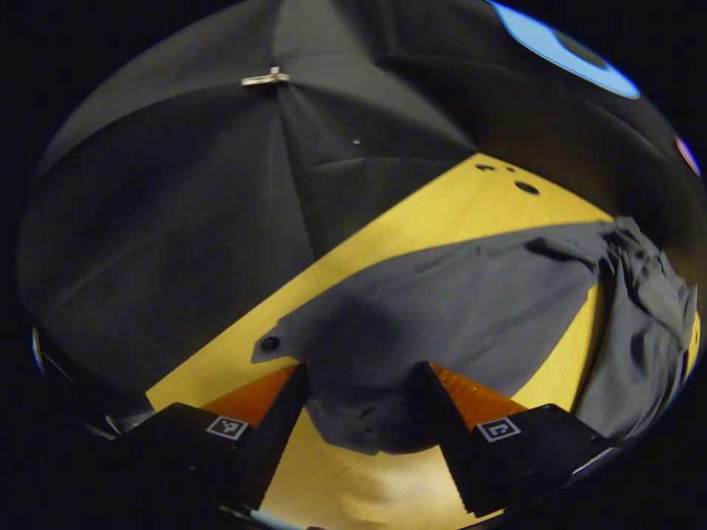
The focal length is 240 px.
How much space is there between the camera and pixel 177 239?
15.50 inches

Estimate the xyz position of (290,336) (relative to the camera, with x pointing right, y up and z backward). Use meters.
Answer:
(-0.049, -0.062, -0.170)

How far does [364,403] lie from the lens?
128 millimetres

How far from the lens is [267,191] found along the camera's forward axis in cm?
48.3

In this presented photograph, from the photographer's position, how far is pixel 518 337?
0.149 metres

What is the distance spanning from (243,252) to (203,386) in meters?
0.426

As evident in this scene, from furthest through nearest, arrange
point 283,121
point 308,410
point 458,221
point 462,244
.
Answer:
point 283,121 > point 458,221 > point 462,244 > point 308,410

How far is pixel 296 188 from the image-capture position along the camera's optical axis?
518 mm

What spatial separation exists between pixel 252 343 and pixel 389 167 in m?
0.539

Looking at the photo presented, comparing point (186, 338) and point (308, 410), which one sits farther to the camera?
point (186, 338)

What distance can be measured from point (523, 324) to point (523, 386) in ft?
0.200

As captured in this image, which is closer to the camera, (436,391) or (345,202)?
(436,391)

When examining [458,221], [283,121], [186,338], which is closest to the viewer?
[458,221]

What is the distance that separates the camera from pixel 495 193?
346mm

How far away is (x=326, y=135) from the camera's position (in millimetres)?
464

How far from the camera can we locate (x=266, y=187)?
0.477 meters

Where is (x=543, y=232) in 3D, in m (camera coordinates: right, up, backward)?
(0.258, 0.052, -0.242)

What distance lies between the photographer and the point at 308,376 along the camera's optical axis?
14.4 cm

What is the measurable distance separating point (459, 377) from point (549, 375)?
0.105m

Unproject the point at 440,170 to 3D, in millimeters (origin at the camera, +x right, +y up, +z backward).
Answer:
(221, 279, -533)

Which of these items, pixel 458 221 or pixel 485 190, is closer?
pixel 458 221

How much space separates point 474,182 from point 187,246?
59.9 cm

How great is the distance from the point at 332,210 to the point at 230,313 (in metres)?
0.408
